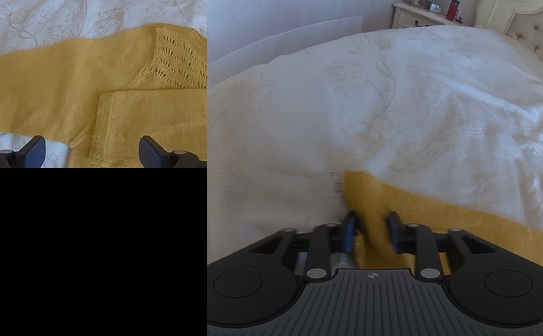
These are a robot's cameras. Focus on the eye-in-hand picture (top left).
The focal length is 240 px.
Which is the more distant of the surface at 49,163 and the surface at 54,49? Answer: surface at 54,49
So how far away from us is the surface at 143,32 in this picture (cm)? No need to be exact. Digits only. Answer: 28
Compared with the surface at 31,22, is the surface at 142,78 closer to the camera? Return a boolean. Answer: True
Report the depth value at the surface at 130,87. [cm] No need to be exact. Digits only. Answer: 26
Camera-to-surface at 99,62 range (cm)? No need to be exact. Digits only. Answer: 28
